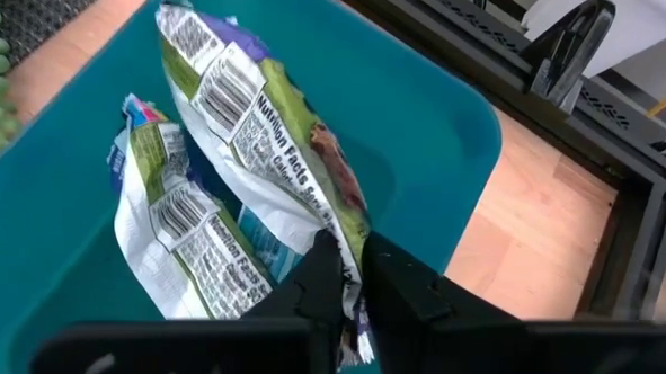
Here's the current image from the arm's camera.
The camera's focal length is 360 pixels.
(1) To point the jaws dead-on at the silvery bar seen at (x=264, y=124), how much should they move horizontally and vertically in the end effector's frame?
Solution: 1.0 in to the left and 1.3 in up
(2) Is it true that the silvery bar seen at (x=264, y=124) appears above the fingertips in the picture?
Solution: yes
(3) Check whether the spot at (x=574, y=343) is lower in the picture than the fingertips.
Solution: yes
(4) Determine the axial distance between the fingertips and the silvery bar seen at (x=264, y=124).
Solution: 0.4 in
